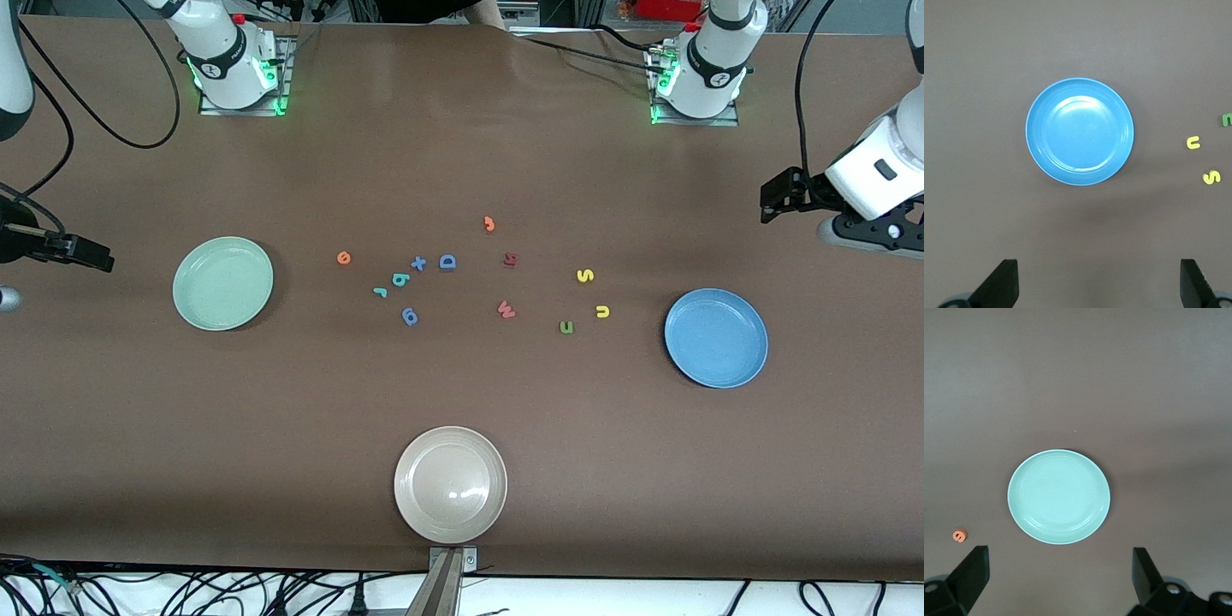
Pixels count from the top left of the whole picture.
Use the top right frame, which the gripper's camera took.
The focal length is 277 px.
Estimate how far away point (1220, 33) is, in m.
0.50
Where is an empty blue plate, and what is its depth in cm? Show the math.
Pixel: (1080, 132)
Endpoints: (1025, 132), (1134, 132)
Apparent span = 1134 - 1025 = 109 px
Actual span ≈ 19.9 cm
Depth = focal length × actual span / apparent span = 277 × 19.9 / 109 = 50.6 cm
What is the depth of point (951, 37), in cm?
49.0
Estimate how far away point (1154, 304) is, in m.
0.60
